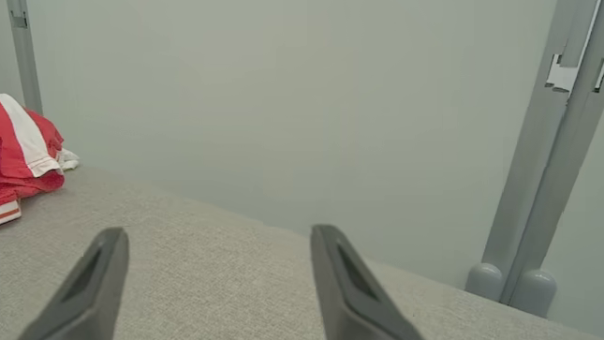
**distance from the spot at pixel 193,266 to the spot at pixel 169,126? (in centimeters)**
I get 52.1 cm.

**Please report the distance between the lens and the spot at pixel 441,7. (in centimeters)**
56.8 cm, roughly.

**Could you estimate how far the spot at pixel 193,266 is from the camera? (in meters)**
Looks like 0.327 m.

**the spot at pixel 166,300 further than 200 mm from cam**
yes

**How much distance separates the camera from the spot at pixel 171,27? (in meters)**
Close to 0.739 m.

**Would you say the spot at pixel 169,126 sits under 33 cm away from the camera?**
no

